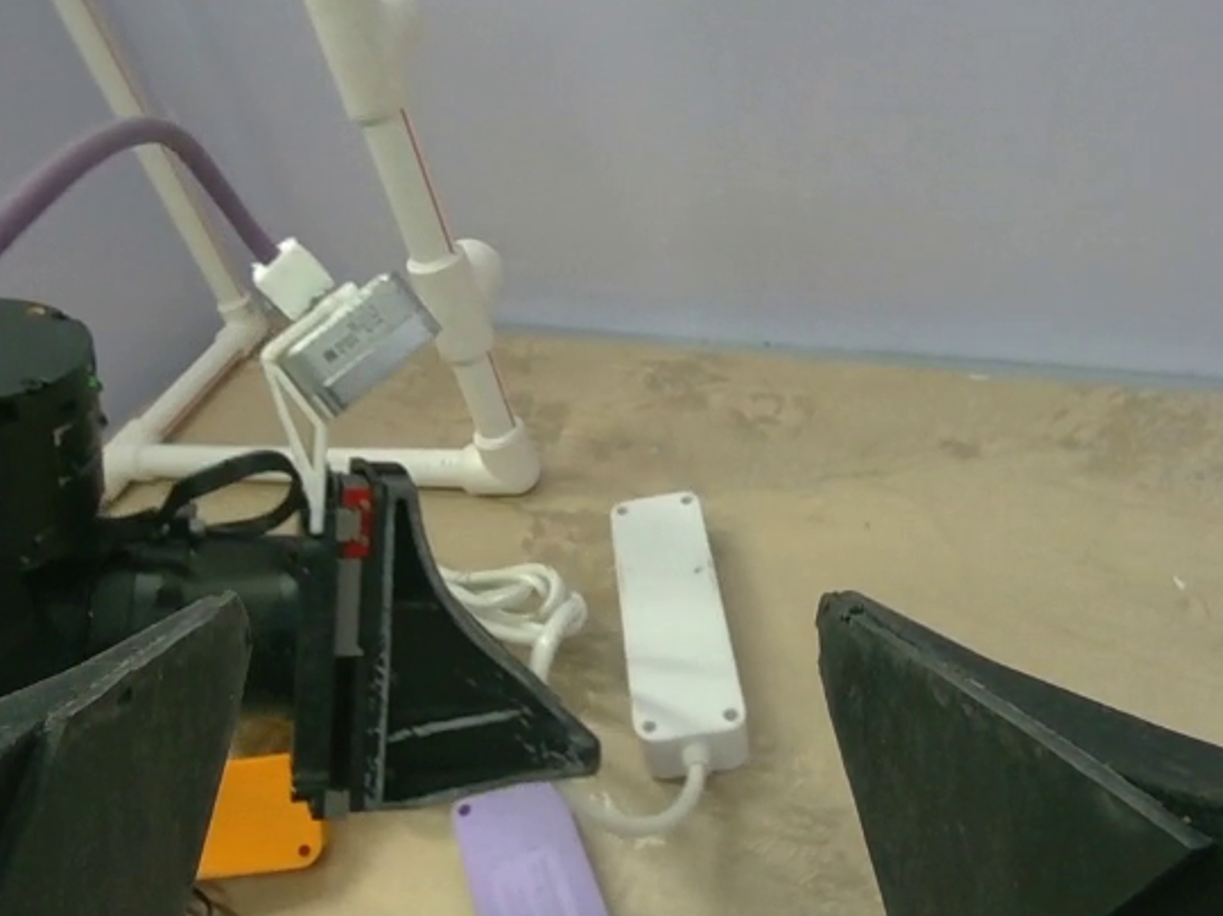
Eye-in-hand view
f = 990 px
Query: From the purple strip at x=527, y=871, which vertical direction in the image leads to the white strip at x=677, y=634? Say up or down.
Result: up
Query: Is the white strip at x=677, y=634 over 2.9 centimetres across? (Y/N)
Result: Y
